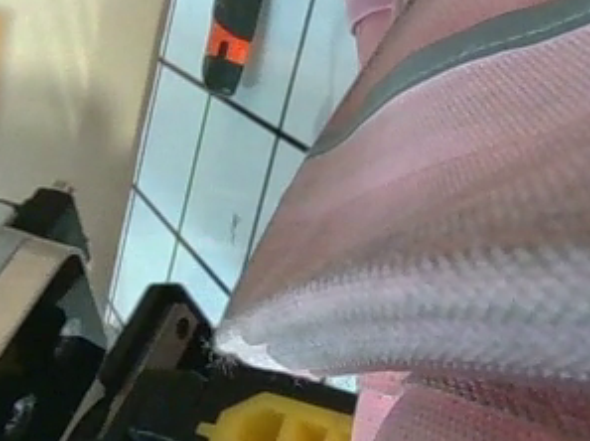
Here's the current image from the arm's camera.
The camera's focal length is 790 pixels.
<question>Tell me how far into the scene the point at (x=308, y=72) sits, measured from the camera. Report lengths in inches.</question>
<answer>Looks like 15.9 in.</answer>
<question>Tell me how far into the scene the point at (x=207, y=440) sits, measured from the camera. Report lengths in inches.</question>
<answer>Looks like 7.2 in.</answer>
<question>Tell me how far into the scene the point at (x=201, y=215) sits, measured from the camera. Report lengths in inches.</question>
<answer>Looks like 19.8 in.</answer>
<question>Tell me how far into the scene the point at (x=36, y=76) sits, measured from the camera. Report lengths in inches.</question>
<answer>Looks like 25.3 in.</answer>
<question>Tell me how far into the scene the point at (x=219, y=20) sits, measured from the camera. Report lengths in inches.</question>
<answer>Looks like 17.6 in.</answer>
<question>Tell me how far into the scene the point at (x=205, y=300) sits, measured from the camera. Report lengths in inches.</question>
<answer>Looks like 19.2 in.</answer>
